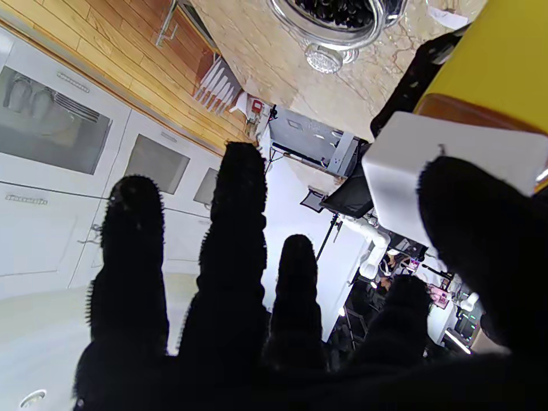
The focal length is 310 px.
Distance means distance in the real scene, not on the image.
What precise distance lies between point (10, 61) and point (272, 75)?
52.5 cm

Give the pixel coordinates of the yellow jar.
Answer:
(526, 62)

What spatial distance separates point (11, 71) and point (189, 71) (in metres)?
0.43

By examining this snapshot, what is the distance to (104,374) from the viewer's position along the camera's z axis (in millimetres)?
73

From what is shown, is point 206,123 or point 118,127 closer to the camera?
point 118,127

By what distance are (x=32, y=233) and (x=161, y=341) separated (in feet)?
2.06

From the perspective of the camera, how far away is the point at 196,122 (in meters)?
0.91

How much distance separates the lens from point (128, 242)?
0.266 feet

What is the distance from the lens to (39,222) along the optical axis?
56.1 cm

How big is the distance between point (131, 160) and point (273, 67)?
39.7cm

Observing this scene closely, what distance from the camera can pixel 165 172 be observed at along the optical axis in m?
0.85

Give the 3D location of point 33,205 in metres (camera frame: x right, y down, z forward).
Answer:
(-0.427, 0.000, 0.542)

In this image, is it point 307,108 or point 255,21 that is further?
point 307,108

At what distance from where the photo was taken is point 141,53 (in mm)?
652

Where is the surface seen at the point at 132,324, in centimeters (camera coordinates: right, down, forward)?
(-3.6, 3.0, 7.9)

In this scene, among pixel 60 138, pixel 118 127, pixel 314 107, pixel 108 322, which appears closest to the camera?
pixel 108 322

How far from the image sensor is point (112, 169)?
68.1 centimetres

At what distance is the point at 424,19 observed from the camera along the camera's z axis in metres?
0.38

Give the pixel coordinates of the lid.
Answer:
(406,160)
